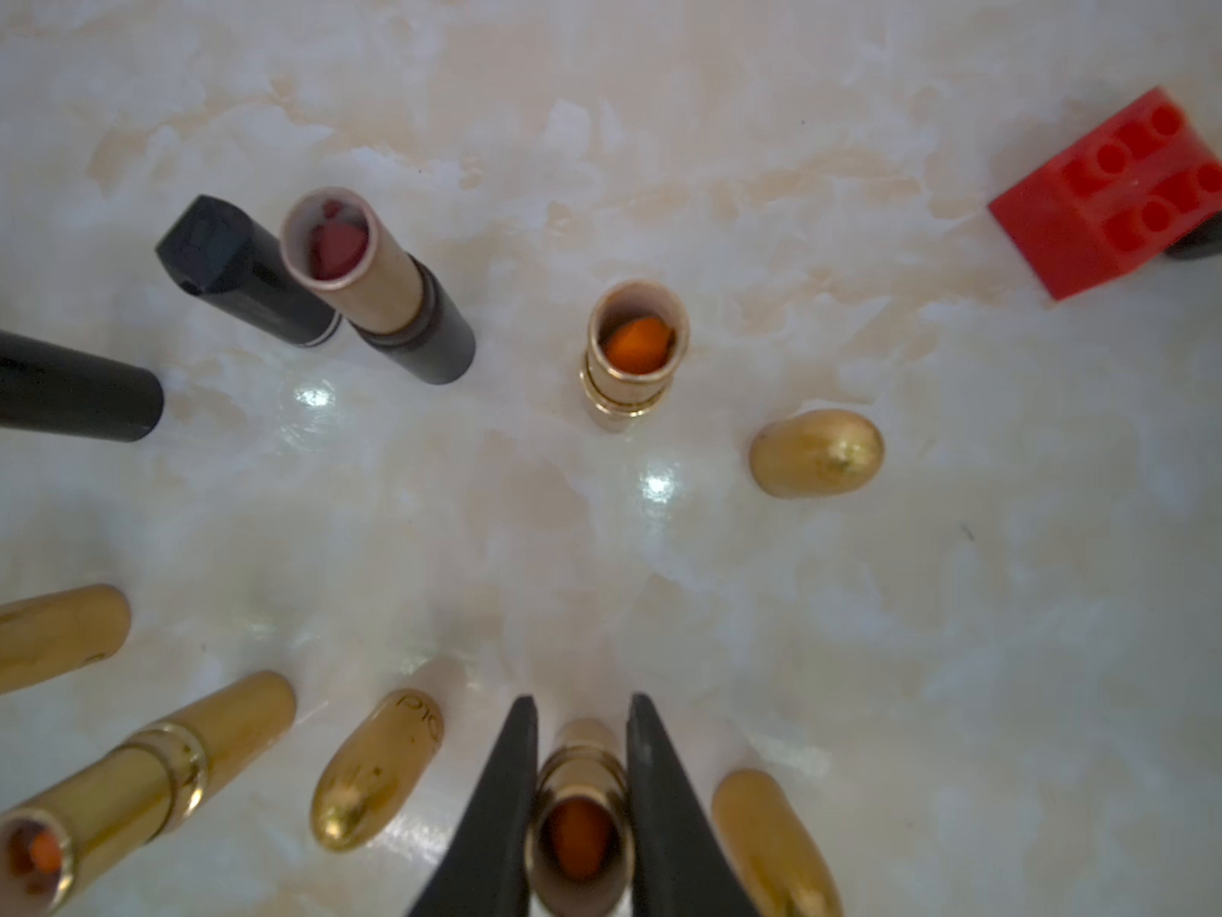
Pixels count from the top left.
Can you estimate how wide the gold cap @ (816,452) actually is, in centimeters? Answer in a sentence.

The width across the gold cap @ (816,452) works out to 1.7 centimeters.

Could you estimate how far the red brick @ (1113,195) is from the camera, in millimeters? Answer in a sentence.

The distance between the lens and the red brick @ (1113,195) is 126 millimeters.

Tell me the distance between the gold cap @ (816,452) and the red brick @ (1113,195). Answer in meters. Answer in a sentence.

From the gold cap @ (816,452) to the red brick @ (1113,195) it is 0.103 meters.

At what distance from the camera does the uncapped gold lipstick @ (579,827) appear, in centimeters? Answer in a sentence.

The uncapped gold lipstick @ (579,827) sits 7.3 centimeters from the camera.

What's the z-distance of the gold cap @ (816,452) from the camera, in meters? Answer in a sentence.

Relative to the camera, the gold cap @ (816,452) sits at a depth of 0.106 meters.

